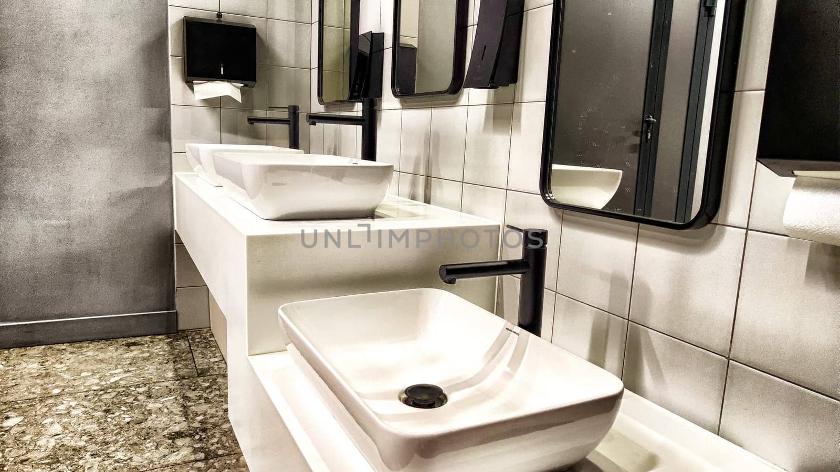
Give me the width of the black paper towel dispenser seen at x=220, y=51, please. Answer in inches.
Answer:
9.7 inches.
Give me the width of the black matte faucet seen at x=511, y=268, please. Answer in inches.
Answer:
6.5 inches.
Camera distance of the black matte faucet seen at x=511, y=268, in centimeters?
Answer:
117.4 centimeters.
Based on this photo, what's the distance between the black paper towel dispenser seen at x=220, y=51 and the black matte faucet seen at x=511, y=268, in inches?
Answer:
65.4 inches.
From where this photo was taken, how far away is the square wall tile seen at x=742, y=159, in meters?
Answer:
1.024 meters.
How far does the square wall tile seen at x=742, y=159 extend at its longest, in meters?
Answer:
0.180 meters.
